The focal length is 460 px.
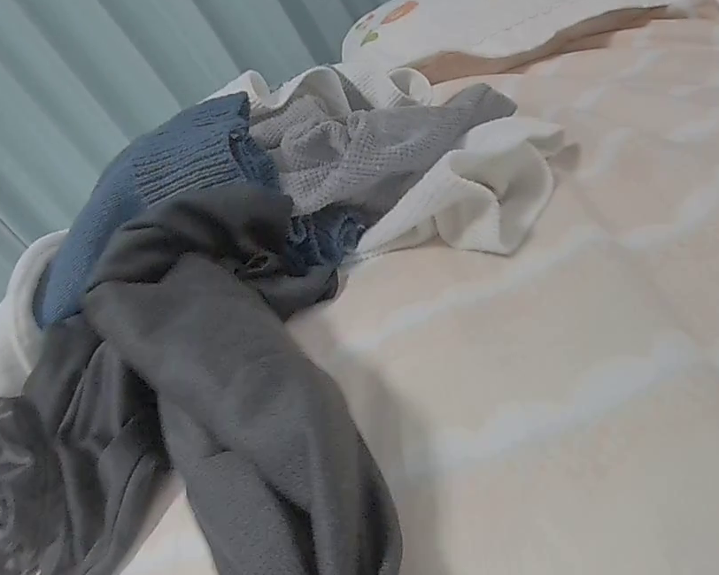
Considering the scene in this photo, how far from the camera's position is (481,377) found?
158 millimetres

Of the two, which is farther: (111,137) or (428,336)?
(111,137)

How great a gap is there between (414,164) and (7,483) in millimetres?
270

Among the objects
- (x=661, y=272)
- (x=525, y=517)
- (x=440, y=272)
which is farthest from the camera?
(x=440, y=272)

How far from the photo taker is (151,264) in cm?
21.8

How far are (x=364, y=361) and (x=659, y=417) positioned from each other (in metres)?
0.117

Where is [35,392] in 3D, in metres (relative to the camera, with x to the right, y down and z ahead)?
(-0.186, 0.049, 0.223)

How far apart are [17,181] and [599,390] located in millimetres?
1847

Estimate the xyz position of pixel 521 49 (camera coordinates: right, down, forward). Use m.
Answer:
(0.154, -0.236, 0.434)

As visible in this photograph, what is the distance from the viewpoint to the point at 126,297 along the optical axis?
0.623ft

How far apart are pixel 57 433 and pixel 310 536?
19.3 centimetres

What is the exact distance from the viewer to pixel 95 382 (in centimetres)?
22.6

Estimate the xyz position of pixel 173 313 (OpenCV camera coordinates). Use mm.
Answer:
(-74, 8, 177)

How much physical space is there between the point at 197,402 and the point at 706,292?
0.580ft

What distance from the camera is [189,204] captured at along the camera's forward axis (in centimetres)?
23.2

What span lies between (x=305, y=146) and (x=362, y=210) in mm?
47

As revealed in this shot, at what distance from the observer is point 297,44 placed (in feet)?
4.339

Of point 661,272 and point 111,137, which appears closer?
point 661,272

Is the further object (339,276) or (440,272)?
(339,276)

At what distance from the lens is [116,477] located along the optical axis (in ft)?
0.591

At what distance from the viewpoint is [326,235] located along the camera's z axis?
273 millimetres

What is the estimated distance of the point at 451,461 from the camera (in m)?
0.134

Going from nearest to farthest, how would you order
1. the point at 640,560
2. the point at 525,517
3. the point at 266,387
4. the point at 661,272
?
the point at 640,560 → the point at 525,517 → the point at 266,387 → the point at 661,272
